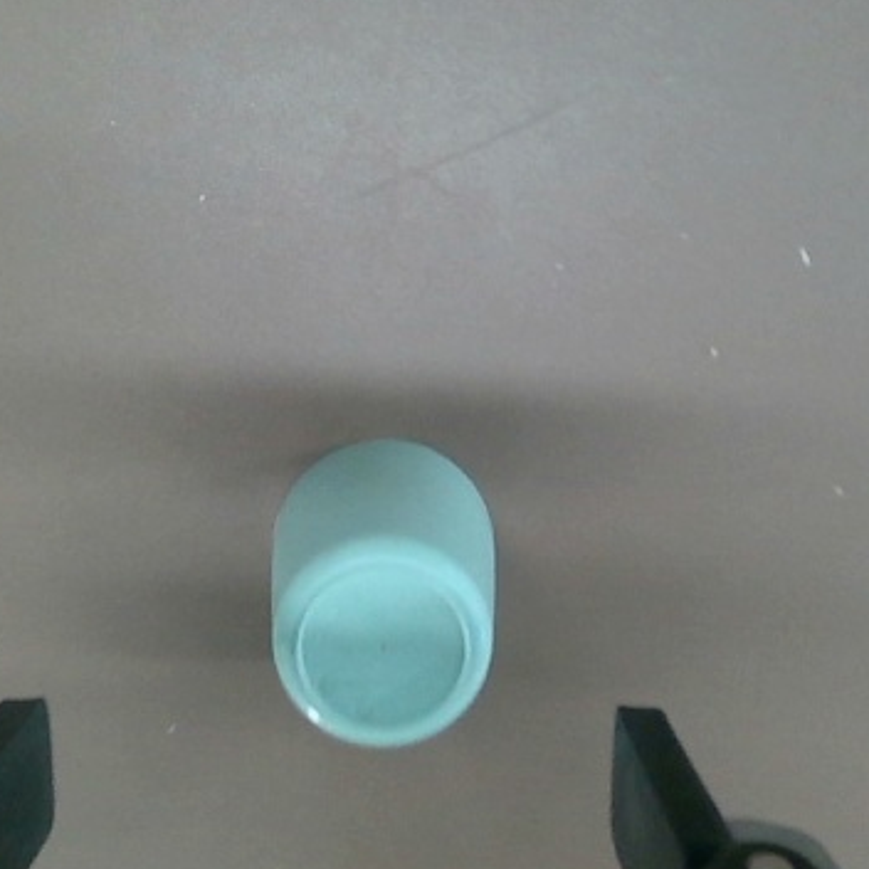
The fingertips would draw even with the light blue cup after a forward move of 77 millimeters.
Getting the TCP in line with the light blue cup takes 7 millimeters right and 8 millimeters up.
